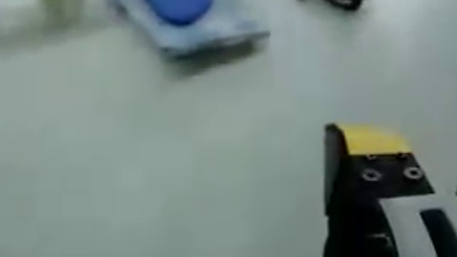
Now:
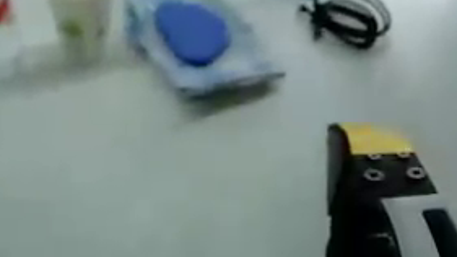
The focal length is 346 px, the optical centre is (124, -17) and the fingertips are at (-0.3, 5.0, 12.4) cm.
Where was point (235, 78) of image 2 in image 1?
[218, 38]
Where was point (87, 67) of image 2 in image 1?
[66, 28]
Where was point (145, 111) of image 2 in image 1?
[127, 72]
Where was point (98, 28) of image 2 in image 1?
out of view
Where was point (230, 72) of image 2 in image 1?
[213, 31]
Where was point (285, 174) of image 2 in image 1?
[272, 137]
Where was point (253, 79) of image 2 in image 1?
[236, 38]
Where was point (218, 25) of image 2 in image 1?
out of view
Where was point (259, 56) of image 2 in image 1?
[242, 15]
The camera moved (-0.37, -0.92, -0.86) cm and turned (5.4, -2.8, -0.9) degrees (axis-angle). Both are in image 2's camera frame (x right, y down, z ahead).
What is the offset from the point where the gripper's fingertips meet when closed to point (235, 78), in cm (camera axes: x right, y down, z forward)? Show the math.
Match in image 1: (218, 38)
Lens distortion: too large to triangulate
Estimated depth ≈ 28.1 cm
Right of the camera ≈ 9.6 cm
Down from the camera ≈ 8.3 cm
Offset = (right, down, depth) - fingertips = (9.6, 8.3, 28.1) - (-0.3, 5.0, 12.4) = (9.9, 3.3, 15.7) cm
Is that point where the fingertips would close? no
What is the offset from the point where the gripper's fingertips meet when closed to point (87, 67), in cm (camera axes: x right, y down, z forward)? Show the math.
Match in image 1: (66, 28)
Lens distortion: small
Corrected for the turn = (66, 28) rotated by (-5.4, 2.8, 0.9) degrees = (81, 60)
Shift in y = 60 - 67 = -7 px, too small to triangulate
Estimated depth ≈ 32.9 cm
Right of the camera ≈ -3.6 cm
Down from the camera ≈ 8.2 cm
Offset = (right, down, depth) - fingertips = (-3.6, 8.2, 32.9) - (-0.3, 5.0, 12.4) = (-3.3, 3.2, 20.5) cm
Is that point where the fingertips would close? no
